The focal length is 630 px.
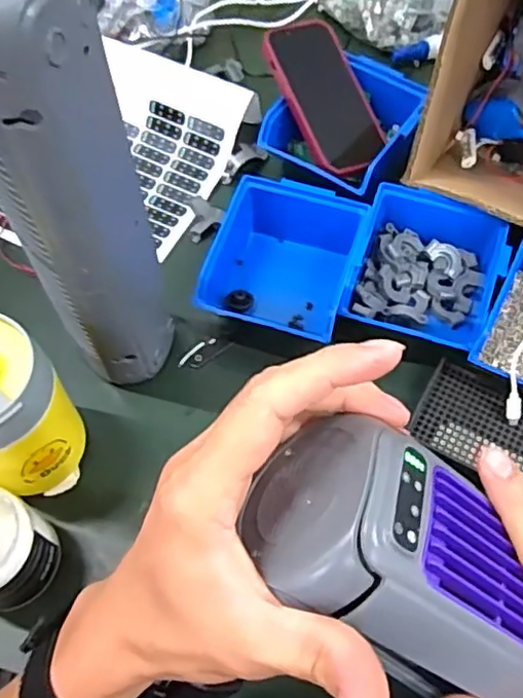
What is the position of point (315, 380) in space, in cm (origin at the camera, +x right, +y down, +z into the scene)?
(1.9, 1.1, 21.6)

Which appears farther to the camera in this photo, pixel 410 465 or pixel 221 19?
pixel 221 19

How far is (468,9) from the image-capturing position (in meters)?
0.475

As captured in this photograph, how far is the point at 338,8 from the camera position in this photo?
77.3 cm

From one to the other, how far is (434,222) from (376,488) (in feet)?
1.347

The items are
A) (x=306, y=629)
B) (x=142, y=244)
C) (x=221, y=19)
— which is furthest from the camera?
(x=221, y=19)

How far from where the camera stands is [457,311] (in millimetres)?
560

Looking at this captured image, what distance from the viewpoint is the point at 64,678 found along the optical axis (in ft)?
0.825

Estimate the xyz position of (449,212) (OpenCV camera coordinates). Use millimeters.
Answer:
(165, -118, 564)

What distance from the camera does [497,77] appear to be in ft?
1.909

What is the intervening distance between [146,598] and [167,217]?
0.467 metres

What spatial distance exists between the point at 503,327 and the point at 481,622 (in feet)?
1.178

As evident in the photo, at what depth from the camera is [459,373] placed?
0.520 m

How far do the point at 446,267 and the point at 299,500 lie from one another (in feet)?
1.302

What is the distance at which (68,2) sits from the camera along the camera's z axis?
306 millimetres

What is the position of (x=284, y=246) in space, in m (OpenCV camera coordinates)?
(0.022, -0.095, 0.614)

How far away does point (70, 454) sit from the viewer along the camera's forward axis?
1.570 ft

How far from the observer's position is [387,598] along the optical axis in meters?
0.205

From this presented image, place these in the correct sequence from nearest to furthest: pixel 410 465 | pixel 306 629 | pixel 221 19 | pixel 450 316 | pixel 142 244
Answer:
pixel 306 629 → pixel 410 465 → pixel 142 244 → pixel 450 316 → pixel 221 19

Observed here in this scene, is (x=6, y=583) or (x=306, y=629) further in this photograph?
(x=6, y=583)

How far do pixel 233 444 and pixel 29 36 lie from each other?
20.2cm

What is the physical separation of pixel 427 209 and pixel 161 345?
10.32 inches
